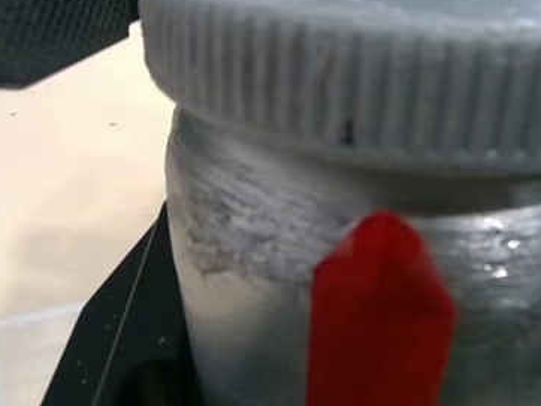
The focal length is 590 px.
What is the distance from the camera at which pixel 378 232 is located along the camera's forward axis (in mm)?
56

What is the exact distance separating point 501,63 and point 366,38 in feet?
0.037

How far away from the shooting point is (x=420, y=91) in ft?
0.160

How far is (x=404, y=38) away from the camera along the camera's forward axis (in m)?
0.048

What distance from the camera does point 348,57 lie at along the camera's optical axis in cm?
4.9

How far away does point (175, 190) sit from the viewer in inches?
2.44

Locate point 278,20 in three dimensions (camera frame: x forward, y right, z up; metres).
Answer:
(0.051, 0.001, 0.016)

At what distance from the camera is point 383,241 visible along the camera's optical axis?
2.21 inches

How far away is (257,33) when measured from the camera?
5.2cm

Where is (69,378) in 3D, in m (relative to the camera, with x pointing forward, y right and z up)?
(0.062, -0.020, -0.017)

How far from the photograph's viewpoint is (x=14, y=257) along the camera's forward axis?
1.087 feet
